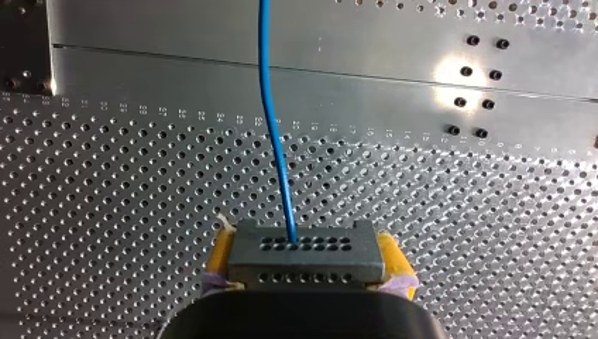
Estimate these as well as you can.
> Taking depth into account, what's the distance between the point at <525, 263> and the point at <452, 85>?
[1] 0.451 m
[2] 0.231 m
[3] 0.118 m
[4] 0.061 m
[2] 0.231 m
> From the point at <35, 182>, how far is the point at <240, 75>?
[1] 0.039 m
[2] 0.136 m
[3] 0.255 m
[4] 0.073 m
[3] 0.255 m
> Quick sanity check: the point at <35, 182> more than 0.3 m out from the camera?
[1] Yes
[2] No
[1] Yes
> The point at <26, 232> is how far from the point at <501, 54>?
[1] 0.547 m
[2] 0.349 m
[3] 0.223 m
[1] 0.547 m
> what is distance of the point at <452, 85> to the camera
[1] 0.924 m
[2] 1.949 m
[3] 0.438 m
[4] 4.110 m
[3] 0.438 m
> From this vantage point, how far off is the point at <525, 263>?
[1] 0.501 m
[2] 0.112 m
[3] 0.237 m
[4] 1.058 m
[1] 0.501 m
